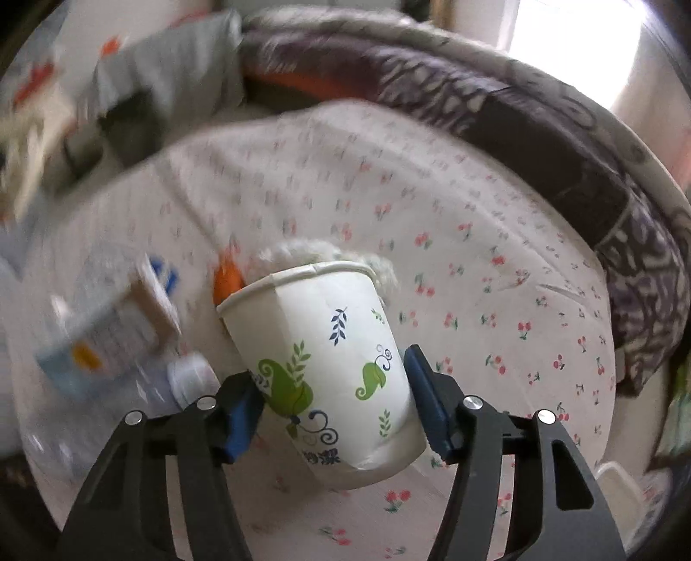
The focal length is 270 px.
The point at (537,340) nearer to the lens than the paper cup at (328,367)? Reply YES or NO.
NO.
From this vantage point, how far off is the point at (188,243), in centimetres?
20 cm.
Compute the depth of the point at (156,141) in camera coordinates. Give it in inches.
29 in.
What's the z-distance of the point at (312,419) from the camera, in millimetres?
78 mm.
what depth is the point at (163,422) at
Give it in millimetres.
67 mm.
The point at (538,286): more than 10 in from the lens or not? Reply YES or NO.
NO.
